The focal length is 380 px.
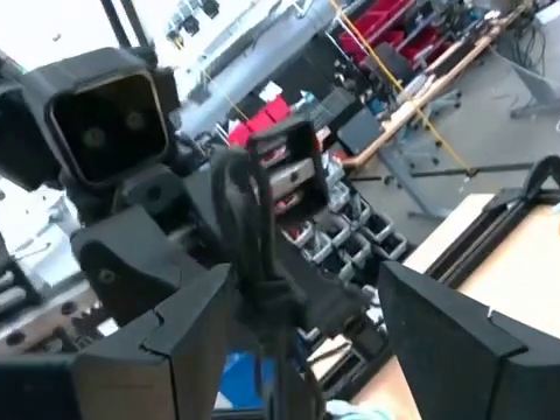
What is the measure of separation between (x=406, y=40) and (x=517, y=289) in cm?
394.0

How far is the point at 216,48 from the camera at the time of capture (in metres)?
3.873

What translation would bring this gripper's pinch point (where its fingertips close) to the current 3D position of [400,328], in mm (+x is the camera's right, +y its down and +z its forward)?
(22, 9, -17)

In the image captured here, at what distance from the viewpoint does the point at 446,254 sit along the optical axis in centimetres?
68.7

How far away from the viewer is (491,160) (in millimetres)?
2766

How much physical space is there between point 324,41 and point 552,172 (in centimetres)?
370.4

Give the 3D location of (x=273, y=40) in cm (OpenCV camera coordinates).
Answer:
(-7.1, -176.7, 393.5)

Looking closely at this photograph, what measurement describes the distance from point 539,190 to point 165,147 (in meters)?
0.678

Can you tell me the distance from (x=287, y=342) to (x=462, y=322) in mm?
63

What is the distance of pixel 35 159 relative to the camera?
19.6 cm

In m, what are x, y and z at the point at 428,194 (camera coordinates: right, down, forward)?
(1.188, -0.126, 3.059)

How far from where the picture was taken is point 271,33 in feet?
12.868

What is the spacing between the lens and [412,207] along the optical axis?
305.5 cm

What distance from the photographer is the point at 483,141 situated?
311.0cm

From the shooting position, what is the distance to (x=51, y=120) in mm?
145

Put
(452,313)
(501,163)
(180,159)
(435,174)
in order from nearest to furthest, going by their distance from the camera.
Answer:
(452,313) → (180,159) → (501,163) → (435,174)

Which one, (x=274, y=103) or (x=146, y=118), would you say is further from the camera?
(x=274, y=103)

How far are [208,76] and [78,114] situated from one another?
4108 mm

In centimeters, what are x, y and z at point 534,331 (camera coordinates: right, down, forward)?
(4.4, 2.1, 6.6)

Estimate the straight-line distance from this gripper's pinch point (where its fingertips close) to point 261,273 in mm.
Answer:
20

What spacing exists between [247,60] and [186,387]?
4223 millimetres

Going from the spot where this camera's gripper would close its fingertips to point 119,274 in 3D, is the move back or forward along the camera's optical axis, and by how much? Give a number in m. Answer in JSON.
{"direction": "forward", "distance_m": 0.029}

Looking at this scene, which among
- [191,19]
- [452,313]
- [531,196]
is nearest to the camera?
[452,313]

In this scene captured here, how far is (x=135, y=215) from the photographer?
147 mm

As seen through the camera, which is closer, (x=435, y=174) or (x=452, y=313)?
(x=452, y=313)

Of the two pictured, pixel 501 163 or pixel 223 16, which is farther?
pixel 223 16

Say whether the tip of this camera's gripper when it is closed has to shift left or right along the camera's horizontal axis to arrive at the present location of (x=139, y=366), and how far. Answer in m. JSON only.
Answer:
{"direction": "left", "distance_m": 0.026}
